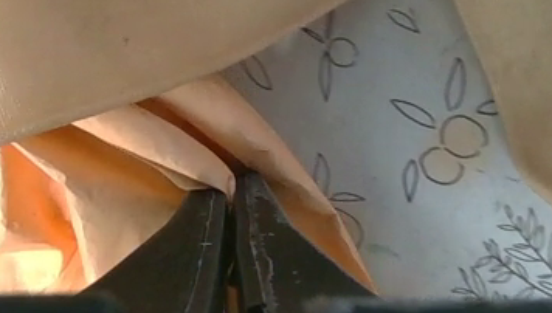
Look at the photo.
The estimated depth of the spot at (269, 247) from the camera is 3.9 inches.
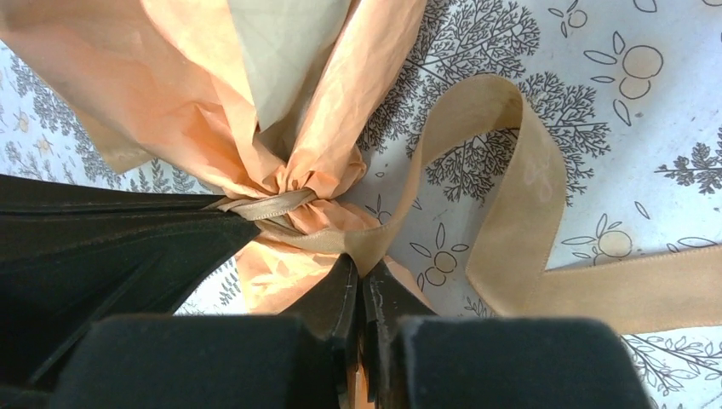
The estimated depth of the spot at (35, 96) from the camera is 10.4 inches.
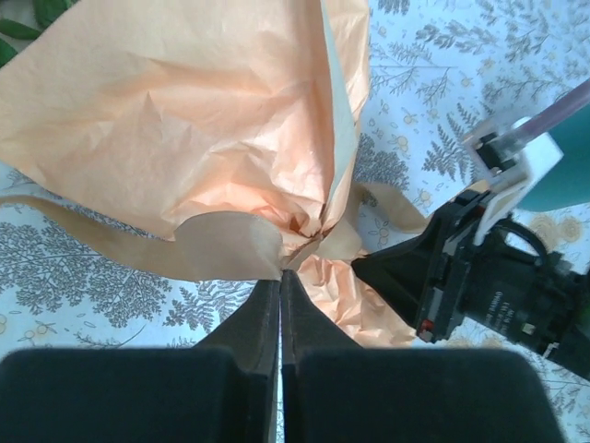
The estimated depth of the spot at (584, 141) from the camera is 13.2 inches.
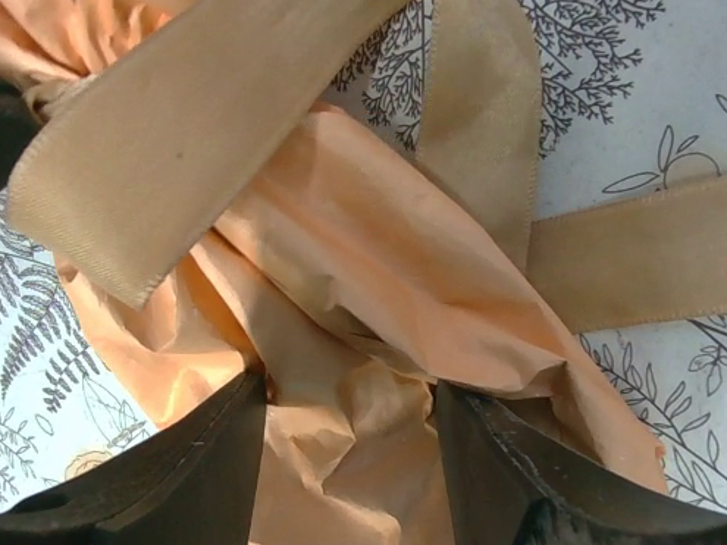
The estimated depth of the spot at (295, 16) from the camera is 4.8 inches.
